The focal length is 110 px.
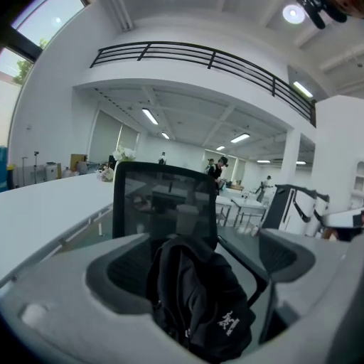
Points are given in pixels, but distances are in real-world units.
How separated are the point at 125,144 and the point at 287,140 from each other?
602.4 centimetres

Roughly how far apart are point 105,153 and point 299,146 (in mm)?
6075

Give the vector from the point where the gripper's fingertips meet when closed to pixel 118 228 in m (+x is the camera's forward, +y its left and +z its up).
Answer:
(0.249, 0.262, -0.113)

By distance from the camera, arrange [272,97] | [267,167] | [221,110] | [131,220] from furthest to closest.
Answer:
1. [267,167]
2. [221,110]
3. [272,97]
4. [131,220]

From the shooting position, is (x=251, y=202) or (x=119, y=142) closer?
(x=251, y=202)

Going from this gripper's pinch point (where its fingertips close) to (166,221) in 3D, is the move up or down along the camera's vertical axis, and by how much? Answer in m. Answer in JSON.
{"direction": "down", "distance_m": 0.115}

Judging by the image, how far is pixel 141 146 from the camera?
5.159 m

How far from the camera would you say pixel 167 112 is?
3244mm

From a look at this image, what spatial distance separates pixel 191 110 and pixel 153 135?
278.4cm

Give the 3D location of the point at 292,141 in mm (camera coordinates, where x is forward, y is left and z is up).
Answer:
(1489, -2314, 908)

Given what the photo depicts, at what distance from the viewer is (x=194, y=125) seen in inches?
150.50

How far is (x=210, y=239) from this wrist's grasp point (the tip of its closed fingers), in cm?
47.7

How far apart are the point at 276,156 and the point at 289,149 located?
3119mm

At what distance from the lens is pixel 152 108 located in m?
3.040

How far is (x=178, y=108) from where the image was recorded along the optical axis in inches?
110.78

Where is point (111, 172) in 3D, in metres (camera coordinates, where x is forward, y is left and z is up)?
(0.871, 0.610, 0.080)

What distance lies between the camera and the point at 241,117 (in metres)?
2.338

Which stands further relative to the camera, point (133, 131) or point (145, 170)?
point (133, 131)

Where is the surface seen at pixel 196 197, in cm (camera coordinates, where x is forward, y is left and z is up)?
(52.3, -7.1, -7.6)

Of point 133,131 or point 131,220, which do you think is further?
point 133,131

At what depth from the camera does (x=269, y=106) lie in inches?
53.02

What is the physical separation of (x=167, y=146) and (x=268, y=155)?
4.980 m

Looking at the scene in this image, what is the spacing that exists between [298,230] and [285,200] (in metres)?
0.509

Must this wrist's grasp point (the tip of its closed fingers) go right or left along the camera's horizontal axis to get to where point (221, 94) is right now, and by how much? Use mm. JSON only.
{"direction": "right", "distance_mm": 581}

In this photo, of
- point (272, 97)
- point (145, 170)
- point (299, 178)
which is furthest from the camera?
point (299, 178)

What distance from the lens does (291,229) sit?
997 mm

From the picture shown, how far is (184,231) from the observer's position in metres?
0.471
